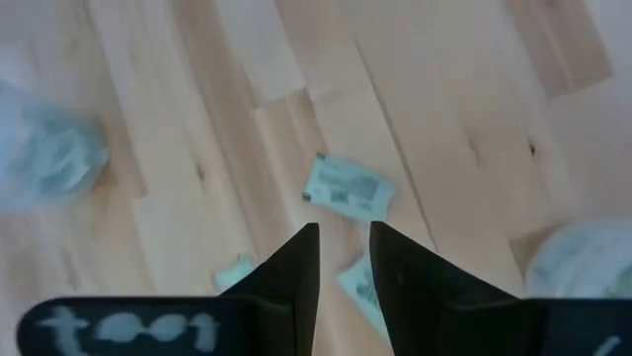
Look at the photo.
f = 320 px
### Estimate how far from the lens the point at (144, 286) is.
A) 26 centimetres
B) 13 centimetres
A

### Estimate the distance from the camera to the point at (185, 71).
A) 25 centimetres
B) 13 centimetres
A

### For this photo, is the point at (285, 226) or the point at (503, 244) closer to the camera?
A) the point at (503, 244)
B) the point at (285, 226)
A

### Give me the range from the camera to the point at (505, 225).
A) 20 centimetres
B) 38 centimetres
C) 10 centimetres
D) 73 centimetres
A

